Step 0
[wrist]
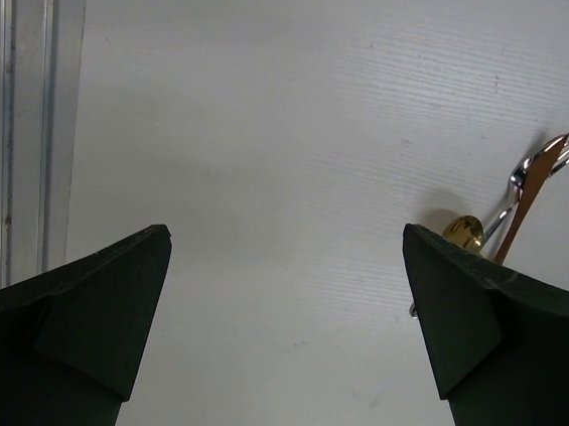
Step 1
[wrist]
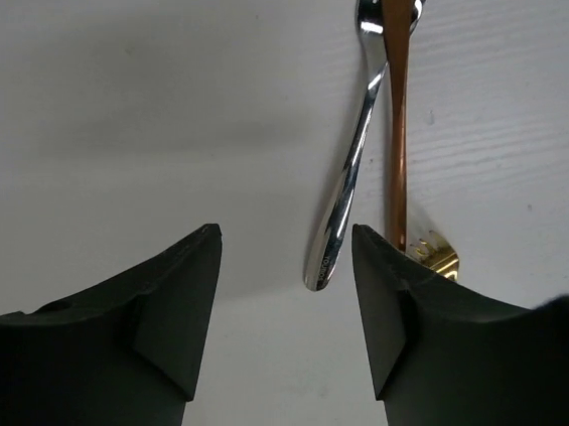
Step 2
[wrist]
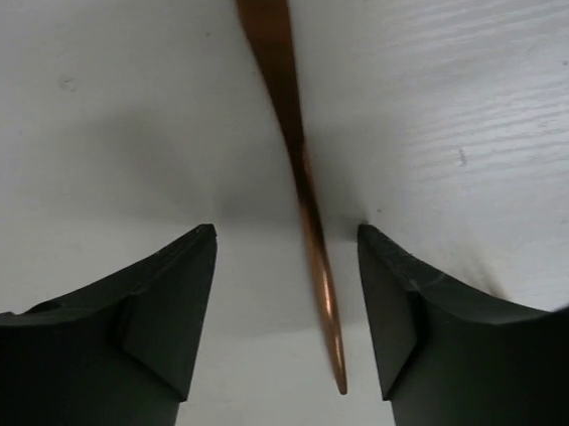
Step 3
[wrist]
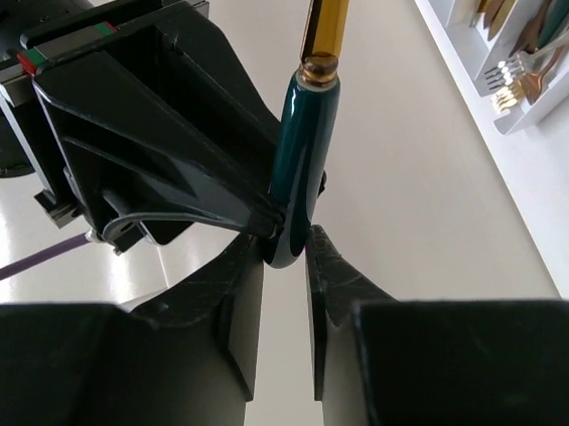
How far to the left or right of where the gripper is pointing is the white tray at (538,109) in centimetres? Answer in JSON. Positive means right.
{"right_cm": 24.0}

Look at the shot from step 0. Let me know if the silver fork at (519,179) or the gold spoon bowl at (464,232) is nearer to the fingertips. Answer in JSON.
{"result": "gold spoon bowl"}

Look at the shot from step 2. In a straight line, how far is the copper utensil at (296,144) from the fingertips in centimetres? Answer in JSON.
{"result_cm": 3.6}

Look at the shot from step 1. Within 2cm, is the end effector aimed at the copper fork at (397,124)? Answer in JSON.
{"result": false}

